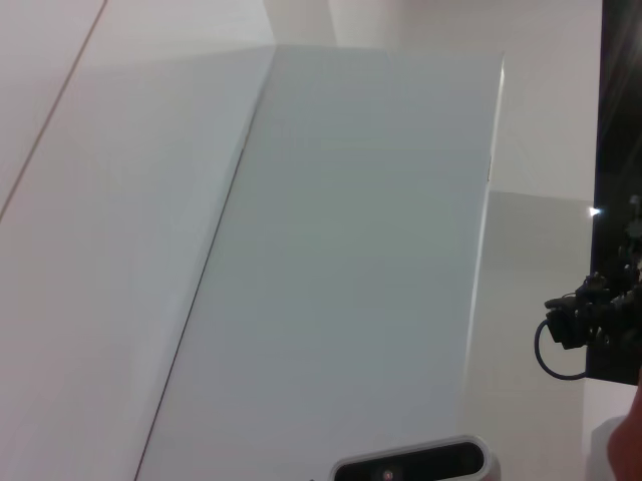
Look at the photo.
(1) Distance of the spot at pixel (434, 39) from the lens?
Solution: 245 cm.
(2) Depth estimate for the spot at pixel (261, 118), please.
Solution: 103 cm.
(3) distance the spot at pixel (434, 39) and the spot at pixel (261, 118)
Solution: 164 cm.
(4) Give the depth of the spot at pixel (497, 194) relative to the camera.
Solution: 211 cm.
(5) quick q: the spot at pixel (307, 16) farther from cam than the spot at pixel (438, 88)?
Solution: Yes.
